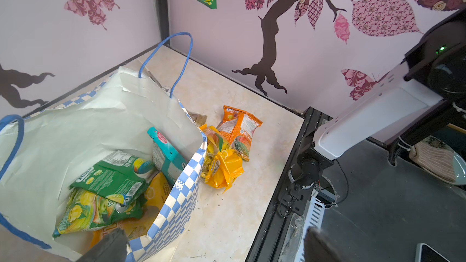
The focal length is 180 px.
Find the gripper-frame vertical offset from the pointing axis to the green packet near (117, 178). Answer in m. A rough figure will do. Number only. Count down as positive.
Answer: 0.18
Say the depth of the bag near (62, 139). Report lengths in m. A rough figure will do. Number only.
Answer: 0.35
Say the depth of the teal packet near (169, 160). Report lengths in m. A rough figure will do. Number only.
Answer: 0.38
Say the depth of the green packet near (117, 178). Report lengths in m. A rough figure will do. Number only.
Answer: 0.42
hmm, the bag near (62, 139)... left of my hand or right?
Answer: left
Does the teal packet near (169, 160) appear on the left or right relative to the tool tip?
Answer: left
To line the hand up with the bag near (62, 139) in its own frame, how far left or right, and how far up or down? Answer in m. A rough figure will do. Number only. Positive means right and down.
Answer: -0.28, 0.08
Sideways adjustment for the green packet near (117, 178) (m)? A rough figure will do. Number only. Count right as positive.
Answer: -0.21
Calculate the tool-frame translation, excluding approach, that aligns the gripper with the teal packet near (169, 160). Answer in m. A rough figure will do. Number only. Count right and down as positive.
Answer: -0.09, 0.13
